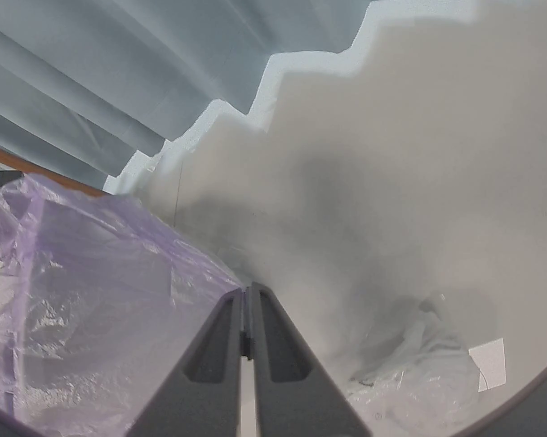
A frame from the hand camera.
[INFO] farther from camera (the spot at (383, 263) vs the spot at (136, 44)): spot at (136, 44)
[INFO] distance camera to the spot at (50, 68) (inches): 9.1
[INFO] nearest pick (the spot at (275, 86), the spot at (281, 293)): spot at (281, 293)
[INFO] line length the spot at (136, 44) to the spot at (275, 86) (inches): 10.3
